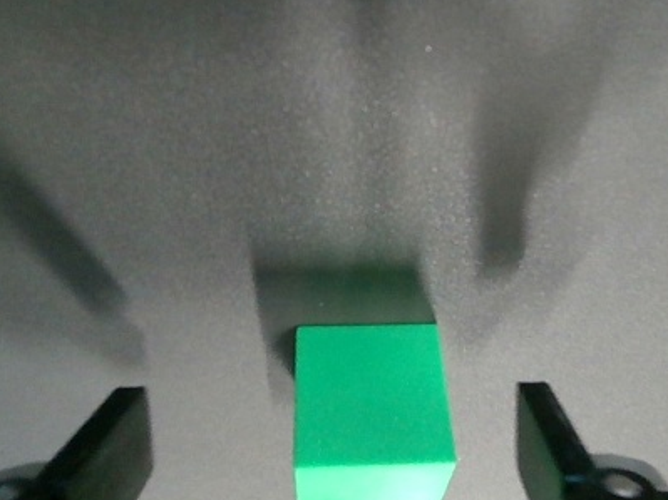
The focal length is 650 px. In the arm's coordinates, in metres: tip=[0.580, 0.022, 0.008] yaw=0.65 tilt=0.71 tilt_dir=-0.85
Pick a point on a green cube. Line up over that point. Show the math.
Green cube: at (374, 432)
Going straight down, the gripper lands at: (336, 429)
Gap right in the picture ≈ 0.010 m
Gap up in the picture ≈ 0.023 m
Picture right, in the arm's axes = (cos(yaw), sin(yaw)) = (cos(0.65), sin(0.65)) = (0.796, 0.605)
Picture up, in the arm's axes = (-sin(yaw), cos(yaw)) = (-0.605, 0.796)
Move = gap right × picture right + gap up × picture up = 0.010 × (0.796, 0.605) + 0.023 × (-0.605, 0.796) = (-0.006, 0.024) m
New position = tip + move = (0.580, 0.022) + (-0.006, 0.024) = (0.574, 0.046) m
Length of the move = √((-0.006)² + 0.024²) = 0.025 m
Already lined up (within 0.02 m)? 0.025 ≥ 0.02, so no
